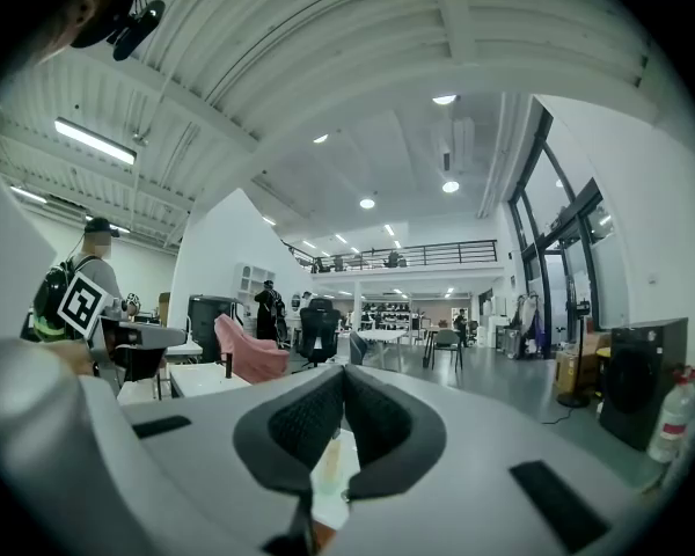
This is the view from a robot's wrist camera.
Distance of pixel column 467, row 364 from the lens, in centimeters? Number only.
290.9
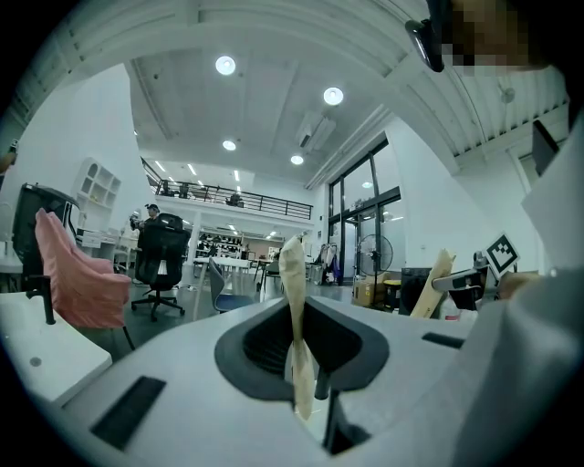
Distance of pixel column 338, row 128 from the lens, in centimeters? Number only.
411.2
